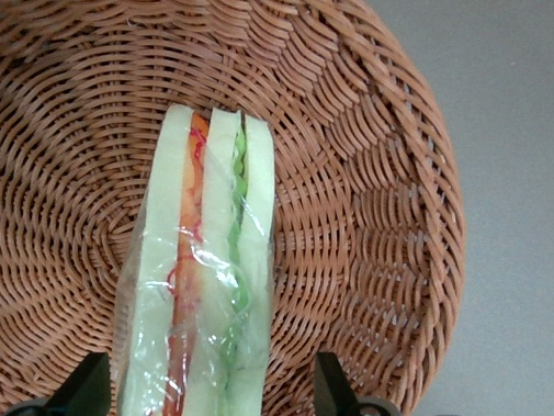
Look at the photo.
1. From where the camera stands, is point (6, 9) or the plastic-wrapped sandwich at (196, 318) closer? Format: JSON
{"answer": "plastic-wrapped sandwich at (196, 318)"}
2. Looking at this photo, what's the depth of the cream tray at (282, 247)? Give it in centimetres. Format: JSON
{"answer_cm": null}
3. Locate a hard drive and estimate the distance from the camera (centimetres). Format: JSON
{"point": null, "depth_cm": null}
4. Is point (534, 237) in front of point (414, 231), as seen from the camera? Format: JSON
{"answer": false}
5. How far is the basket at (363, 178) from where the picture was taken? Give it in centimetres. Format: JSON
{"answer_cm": 20.8}
